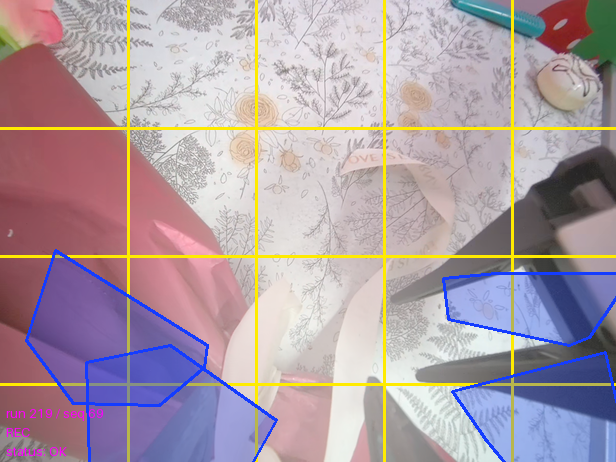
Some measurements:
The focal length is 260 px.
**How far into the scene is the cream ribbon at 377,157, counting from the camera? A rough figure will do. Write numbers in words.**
Twenty-six centimetres

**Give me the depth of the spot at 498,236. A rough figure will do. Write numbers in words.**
Twelve centimetres

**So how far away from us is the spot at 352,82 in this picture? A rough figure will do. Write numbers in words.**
Twenty-eight centimetres

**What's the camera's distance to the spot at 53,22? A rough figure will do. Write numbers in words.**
Eighteen centimetres

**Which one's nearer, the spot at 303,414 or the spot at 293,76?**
The spot at 303,414

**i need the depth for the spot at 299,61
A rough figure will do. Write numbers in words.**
Twenty-seven centimetres

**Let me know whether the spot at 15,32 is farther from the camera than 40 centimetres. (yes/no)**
No

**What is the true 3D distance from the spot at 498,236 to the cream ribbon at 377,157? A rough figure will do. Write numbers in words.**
Fifteen centimetres

